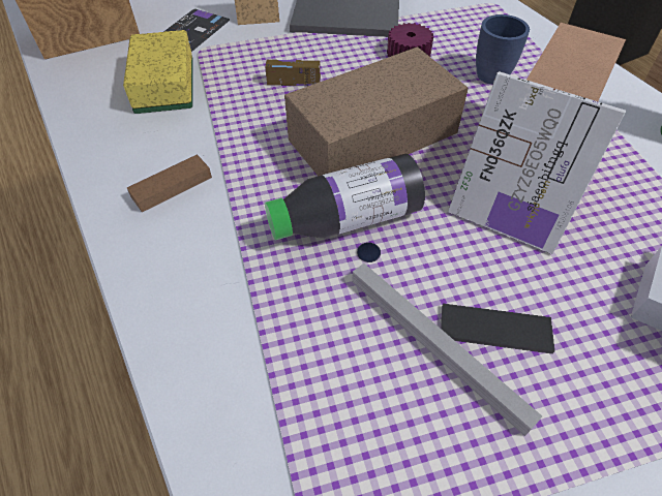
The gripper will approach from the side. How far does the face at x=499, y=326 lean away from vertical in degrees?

90

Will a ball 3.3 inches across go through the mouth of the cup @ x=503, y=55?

No.

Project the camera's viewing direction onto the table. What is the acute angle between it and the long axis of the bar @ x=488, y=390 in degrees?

42

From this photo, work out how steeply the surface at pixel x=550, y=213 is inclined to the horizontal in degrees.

69

